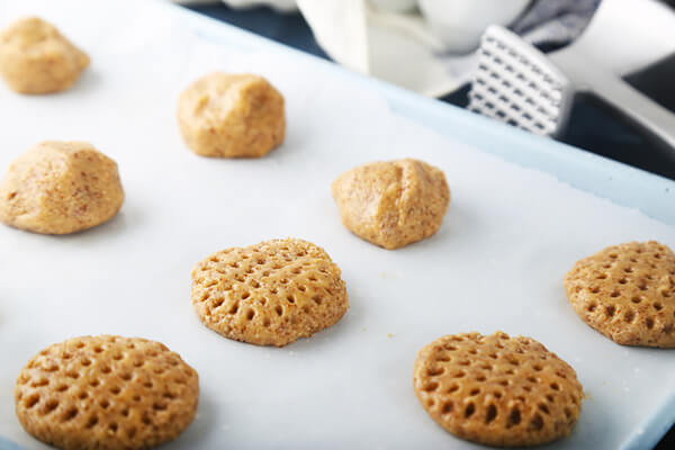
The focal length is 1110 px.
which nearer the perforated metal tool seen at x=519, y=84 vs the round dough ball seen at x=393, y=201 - the round dough ball
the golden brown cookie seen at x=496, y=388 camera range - 13.9 inches
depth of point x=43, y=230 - 16.6 inches
